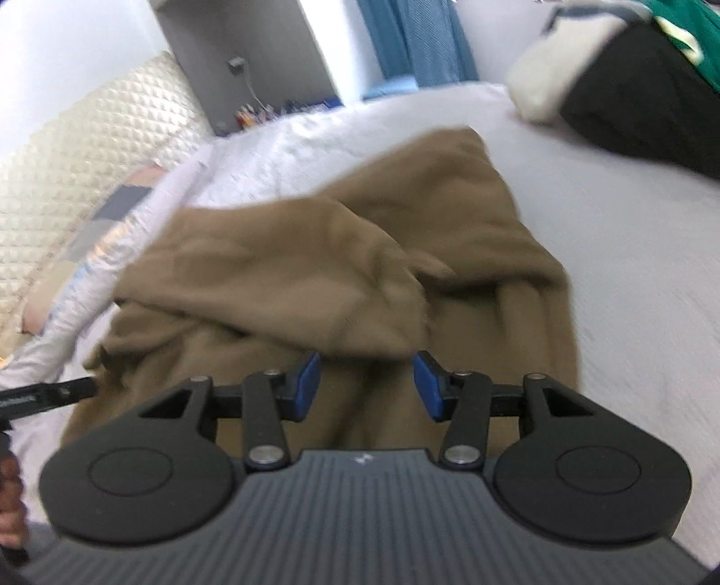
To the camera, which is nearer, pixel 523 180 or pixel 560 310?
pixel 560 310

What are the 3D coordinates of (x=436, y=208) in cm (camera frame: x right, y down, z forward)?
(6.7, -7.3, 31.8)

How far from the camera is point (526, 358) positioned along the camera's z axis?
7.89 inches

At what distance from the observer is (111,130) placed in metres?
0.84

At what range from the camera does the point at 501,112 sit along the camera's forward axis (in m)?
0.60

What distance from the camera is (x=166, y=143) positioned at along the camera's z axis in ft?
3.54

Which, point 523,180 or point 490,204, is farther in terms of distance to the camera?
point 523,180

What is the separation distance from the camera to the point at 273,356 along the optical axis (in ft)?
0.82

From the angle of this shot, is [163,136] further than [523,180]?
Yes

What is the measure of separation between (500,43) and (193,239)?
2.35 m

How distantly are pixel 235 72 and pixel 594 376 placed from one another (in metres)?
1.92

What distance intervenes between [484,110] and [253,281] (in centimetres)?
62.1

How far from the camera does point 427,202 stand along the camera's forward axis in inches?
12.73

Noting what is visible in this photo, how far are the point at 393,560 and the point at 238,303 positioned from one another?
0.27m

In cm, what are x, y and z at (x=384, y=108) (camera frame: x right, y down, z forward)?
(4.6, -47.3, 82.3)

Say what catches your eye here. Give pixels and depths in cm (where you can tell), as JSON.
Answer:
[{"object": "quilted headboard", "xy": [67, 179]}, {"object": "patterned pillow", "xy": [90, 234], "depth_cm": 72.0}]

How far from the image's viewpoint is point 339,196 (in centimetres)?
33.4

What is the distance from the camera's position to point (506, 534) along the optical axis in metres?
0.04
